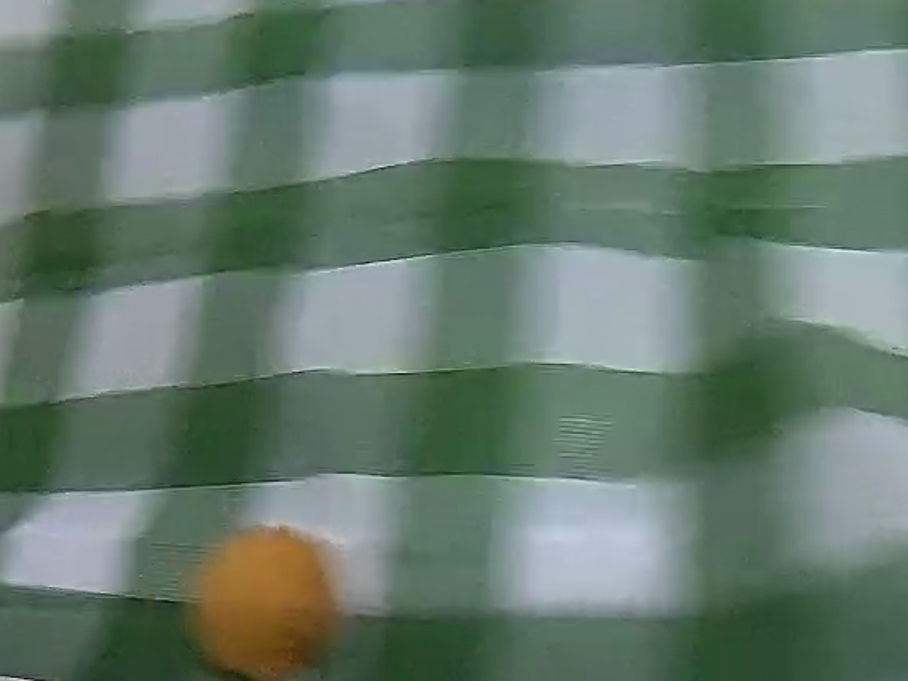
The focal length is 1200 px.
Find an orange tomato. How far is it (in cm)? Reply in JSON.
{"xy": [267, 602], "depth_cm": 21.8}
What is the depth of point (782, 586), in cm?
21.3
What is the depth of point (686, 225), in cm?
27.1
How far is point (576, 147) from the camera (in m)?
0.28
